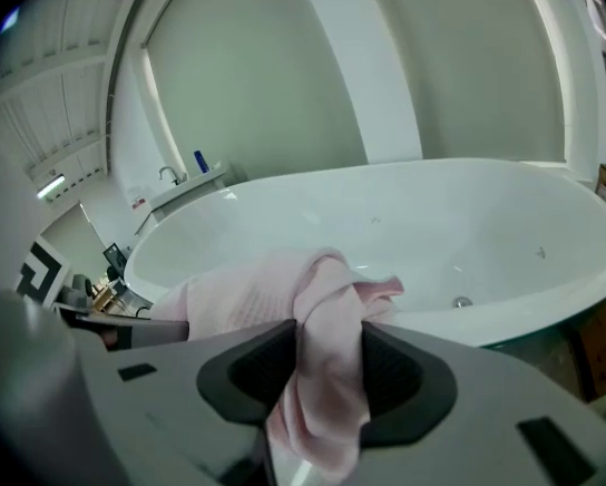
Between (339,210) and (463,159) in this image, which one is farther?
(339,210)

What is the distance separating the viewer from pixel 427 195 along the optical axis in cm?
49.0

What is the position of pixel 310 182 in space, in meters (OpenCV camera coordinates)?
(0.028, -0.260, 0.697)

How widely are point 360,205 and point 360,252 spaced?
0.205 m

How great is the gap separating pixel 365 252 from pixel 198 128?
1.456 meters

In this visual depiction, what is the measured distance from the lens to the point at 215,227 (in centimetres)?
76.5

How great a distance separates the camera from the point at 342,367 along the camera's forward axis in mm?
86

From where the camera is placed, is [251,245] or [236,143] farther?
[236,143]

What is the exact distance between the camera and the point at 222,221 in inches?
31.08

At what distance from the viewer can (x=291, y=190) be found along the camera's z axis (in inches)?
29.46

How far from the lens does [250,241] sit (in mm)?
842

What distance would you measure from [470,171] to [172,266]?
111.0cm

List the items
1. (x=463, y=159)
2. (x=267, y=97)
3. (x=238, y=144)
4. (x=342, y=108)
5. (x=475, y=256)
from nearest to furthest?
(x=463, y=159) → (x=475, y=256) → (x=342, y=108) → (x=267, y=97) → (x=238, y=144)

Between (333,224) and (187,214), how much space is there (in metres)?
0.649

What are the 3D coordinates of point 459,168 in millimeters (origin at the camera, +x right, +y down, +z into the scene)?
(520, -254, 394)

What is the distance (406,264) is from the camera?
0.605 meters

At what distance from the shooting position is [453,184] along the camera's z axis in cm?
42.5
